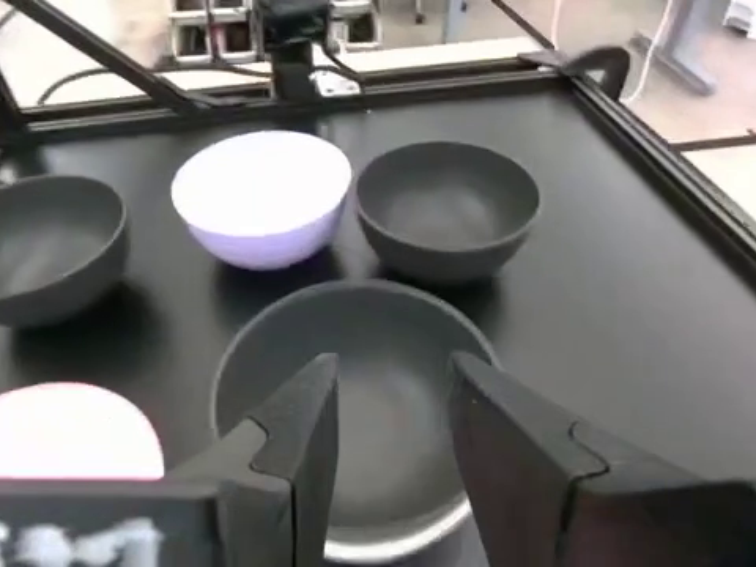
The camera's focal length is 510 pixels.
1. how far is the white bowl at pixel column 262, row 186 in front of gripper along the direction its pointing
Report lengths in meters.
0.389 m.
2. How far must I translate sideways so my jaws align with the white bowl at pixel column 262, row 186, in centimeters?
Left: 8.7 cm.
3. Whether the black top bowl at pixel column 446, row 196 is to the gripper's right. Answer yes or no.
Yes.
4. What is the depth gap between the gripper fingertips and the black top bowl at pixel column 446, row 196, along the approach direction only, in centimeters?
38.1 cm.
